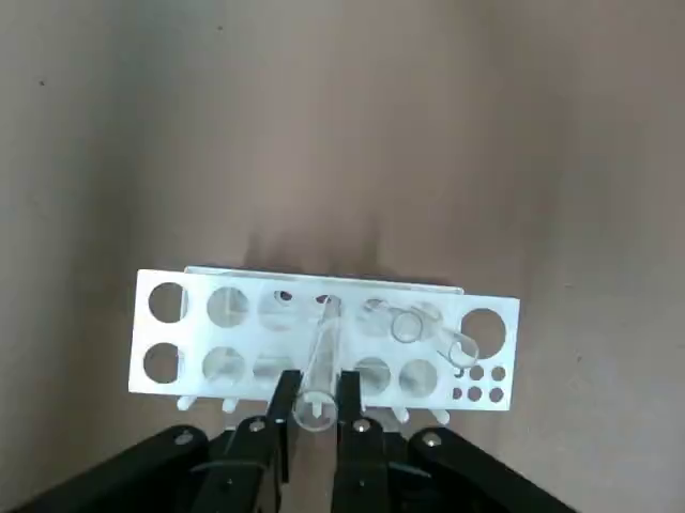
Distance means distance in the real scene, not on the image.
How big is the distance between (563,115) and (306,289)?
271 mm

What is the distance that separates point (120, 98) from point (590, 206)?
38.8cm

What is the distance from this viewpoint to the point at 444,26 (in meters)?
0.34

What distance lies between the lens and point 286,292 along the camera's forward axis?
0.24 m

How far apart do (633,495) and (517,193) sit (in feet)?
0.91

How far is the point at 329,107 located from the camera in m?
0.33

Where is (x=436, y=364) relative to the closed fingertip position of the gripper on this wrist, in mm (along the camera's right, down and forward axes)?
(61, 9, 83)

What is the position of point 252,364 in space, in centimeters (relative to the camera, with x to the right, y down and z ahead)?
(-5.1, 5.7, 23.2)

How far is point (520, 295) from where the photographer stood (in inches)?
13.45

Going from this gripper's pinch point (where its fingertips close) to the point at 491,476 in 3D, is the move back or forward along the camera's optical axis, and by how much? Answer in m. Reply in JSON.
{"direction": "back", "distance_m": 0.066}

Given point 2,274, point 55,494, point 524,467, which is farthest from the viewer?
point 524,467

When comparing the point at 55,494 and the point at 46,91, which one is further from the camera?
the point at 46,91

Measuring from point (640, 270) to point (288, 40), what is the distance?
1.151ft

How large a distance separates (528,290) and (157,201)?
304mm

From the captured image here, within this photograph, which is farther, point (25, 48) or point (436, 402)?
point (25, 48)

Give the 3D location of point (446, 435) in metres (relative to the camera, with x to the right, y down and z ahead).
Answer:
(0.026, 0.044, 0.105)

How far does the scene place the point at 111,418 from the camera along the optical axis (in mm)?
312

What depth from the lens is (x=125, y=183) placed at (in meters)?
0.31

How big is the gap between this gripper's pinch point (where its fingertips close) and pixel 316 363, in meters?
0.02

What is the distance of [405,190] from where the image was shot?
333 millimetres

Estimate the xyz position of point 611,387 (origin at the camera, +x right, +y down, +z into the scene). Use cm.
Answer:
(22.8, 10.7, 35.0)

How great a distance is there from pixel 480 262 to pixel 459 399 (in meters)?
0.13

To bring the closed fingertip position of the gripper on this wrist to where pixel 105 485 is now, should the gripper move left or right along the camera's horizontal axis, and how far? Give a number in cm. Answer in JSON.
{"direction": "left", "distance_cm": 4.2}

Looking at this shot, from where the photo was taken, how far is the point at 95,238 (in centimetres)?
31.2

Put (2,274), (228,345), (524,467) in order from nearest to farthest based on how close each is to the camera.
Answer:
(228,345) < (2,274) < (524,467)

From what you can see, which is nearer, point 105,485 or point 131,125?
point 105,485

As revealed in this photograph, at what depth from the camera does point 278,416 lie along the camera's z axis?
0.12 meters
